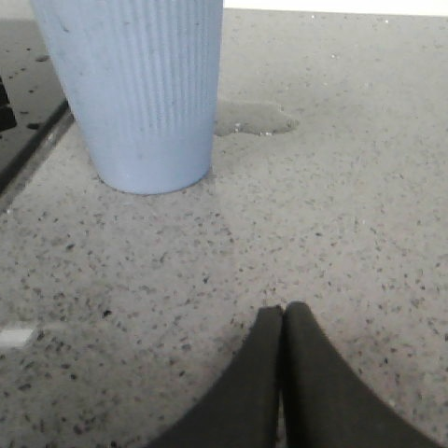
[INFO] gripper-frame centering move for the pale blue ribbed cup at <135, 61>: left 2.2 in, up 2.5 in
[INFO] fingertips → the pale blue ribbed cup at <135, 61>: 4.6 in
